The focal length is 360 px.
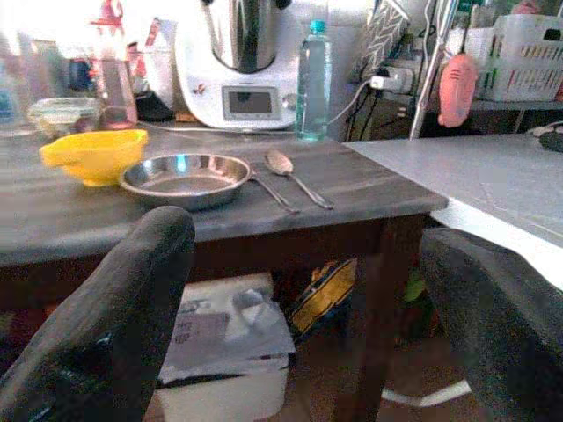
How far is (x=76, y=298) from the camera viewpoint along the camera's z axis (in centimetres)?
6.3

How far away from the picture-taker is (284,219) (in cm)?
41.2

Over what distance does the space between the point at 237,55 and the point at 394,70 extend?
420mm

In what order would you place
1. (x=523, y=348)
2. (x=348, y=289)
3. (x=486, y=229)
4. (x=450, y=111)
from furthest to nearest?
(x=348, y=289), (x=450, y=111), (x=486, y=229), (x=523, y=348)

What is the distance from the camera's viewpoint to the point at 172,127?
817 mm

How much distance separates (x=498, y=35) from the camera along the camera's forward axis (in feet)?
2.80

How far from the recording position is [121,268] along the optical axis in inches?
2.70

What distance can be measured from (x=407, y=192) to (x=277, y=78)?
0.46m

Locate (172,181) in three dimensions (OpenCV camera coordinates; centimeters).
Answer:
(-14.9, -4.0, 48.0)

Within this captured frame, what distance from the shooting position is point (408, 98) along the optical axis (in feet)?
2.84

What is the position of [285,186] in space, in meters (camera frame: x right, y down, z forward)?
(0.002, -0.034, 0.497)

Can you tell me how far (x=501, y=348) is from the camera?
0.221 ft

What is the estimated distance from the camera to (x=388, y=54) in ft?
3.04

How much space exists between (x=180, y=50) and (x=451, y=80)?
58.5 cm

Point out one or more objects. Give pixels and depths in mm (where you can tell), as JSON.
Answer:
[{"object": "plate", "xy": [184, 177], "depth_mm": 495}, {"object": "water bottle", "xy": [313, 81]}, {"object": "white appliance", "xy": [242, 70], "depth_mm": 793}]

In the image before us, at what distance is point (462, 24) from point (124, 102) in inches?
34.99

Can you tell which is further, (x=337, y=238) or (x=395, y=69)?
(x=395, y=69)

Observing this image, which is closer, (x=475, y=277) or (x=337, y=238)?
(x=475, y=277)
